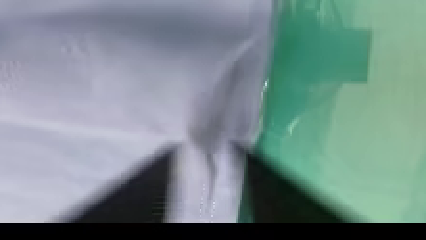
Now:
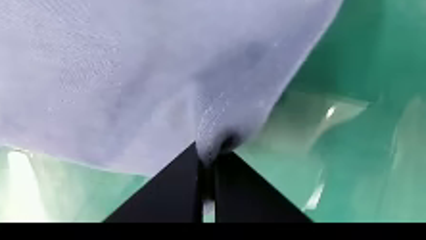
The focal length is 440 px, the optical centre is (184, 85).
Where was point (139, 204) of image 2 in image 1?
on the gripper
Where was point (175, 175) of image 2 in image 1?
on the gripper
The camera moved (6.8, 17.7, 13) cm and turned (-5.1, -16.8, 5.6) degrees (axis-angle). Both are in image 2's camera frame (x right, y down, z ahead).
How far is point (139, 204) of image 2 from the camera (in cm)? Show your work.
Match in image 1: it moves with the camera, so can't triangulate
Estimated depth ≈ 11.3 cm
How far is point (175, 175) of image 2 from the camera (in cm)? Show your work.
Match in image 1: it moves with the camera, so can't triangulate
Estimated depth ≈ 13.2 cm
